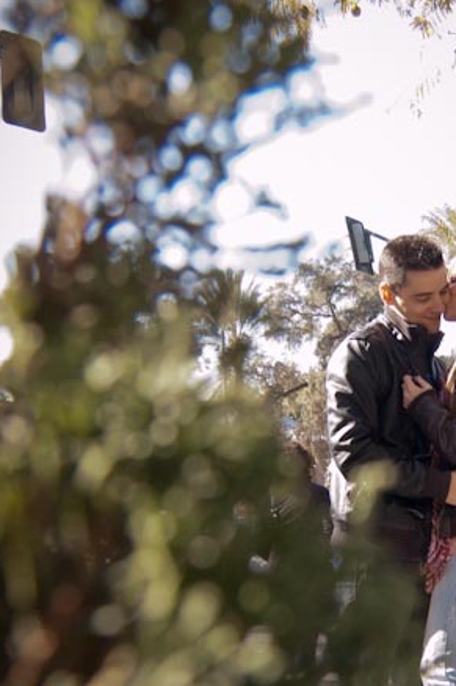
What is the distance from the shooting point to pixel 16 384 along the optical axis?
3.17 ft

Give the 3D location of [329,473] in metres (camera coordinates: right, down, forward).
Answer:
(0.37, 0.48, 3.68)

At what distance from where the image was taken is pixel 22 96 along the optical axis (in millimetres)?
1229

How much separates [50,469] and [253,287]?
1.34ft

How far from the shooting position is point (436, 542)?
3450 mm

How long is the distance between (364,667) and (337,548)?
121 millimetres

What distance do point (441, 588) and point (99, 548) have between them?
8.95 ft

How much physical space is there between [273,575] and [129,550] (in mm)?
136

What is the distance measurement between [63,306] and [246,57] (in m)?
0.35

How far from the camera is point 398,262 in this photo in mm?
3542

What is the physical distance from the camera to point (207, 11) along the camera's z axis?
1.13 m

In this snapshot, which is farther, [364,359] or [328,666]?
[364,359]

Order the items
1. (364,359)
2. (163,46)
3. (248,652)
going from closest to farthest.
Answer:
(248,652) → (163,46) → (364,359)

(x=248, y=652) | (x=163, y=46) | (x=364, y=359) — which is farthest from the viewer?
(x=364, y=359)

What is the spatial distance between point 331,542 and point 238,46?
0.54 metres

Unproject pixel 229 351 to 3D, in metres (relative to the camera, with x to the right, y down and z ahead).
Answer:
(0.00, 0.01, 1.11)

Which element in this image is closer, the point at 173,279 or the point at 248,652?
the point at 248,652

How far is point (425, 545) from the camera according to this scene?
344cm

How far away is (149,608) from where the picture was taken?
2.68 feet

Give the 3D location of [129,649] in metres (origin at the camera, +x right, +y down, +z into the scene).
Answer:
(-0.08, 0.26, 0.85)

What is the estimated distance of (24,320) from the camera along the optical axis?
0.99 m

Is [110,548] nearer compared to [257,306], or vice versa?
[110,548]

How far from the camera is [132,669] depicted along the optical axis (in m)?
0.81
